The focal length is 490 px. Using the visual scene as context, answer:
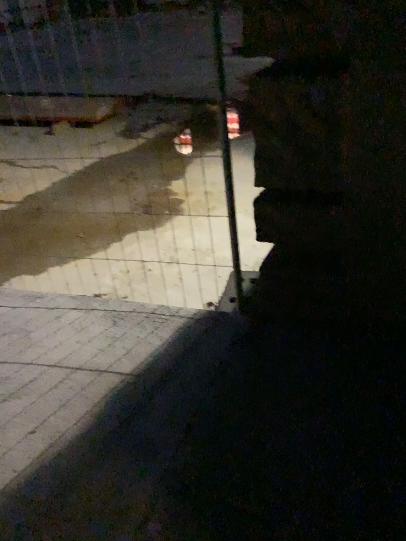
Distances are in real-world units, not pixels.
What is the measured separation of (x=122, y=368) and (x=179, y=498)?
2.41ft

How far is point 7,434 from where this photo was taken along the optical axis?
6.36 feet

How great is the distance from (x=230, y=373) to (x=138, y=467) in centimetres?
55

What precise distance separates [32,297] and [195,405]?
1380 millimetres

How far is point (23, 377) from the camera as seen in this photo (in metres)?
2.23

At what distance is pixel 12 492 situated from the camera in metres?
1.70

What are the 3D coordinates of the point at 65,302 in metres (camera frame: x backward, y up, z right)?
(-2.74, -0.18, -0.77)

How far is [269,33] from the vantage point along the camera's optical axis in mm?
1746

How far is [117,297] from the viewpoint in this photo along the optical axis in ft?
10.3

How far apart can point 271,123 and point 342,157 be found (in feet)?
1.02

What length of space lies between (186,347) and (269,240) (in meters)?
0.62

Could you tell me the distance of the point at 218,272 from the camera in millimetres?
3477

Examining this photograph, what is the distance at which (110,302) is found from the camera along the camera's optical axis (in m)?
2.72

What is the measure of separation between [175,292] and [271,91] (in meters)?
1.67

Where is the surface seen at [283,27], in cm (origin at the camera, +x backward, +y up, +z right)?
(-171, 86, 28)

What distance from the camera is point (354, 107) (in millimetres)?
1719

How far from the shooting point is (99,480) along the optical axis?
1.69 metres

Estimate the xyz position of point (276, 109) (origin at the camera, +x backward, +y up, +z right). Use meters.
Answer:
(-1.88, 0.62, 0.28)
